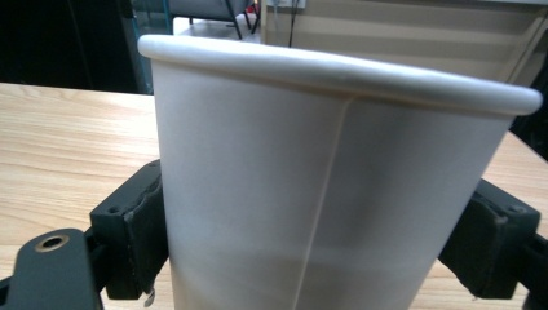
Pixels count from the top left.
Query: Report the point-to-point distance between the spot at pixel (114, 185) and the spot at pixel (104, 190). (in cm) Just the number.
Result: 0.7
Query: How much deeper does the spot at pixel (114, 185) sit in the image than the spot at pixel (317, 253)? (in cm) Just the number.
Result: 14.0
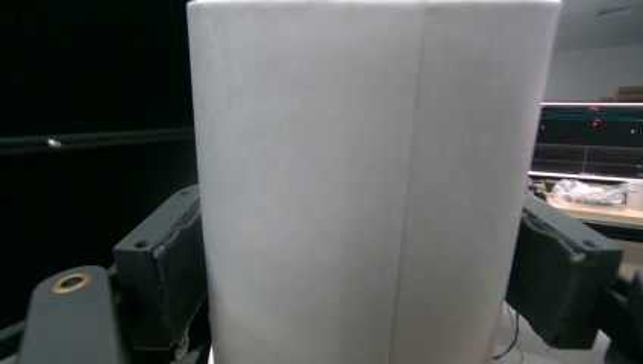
Query: Report the point-to-point distance between the spot at pixel (602, 217) and the spot at pixel (607, 37). (in cm) Just the number.
Result: 409.3
Query: How much deeper does the spot at pixel (592, 90) sit in the image than the spot at pixel (147, 296)? (in cm) Just the number.
Result: 396.8
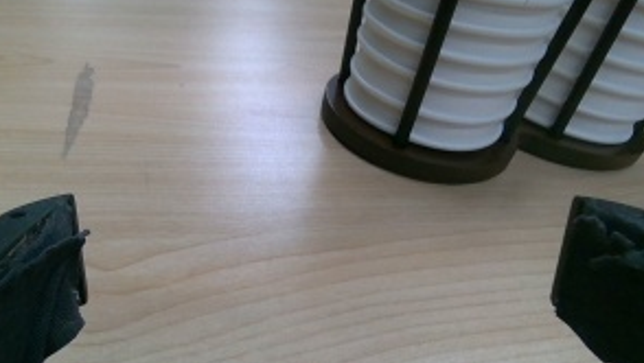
Query: Report the point-to-point distance between the spot at pixel (612, 101) and the spot at pixel (320, 160). (in cm) Just the number.
Result: 16.0
Query: How much deeper does the spot at pixel (487, 173) sit in the image than the spot at pixel (601, 215)? (in cm) Just the number.
Result: 16.4
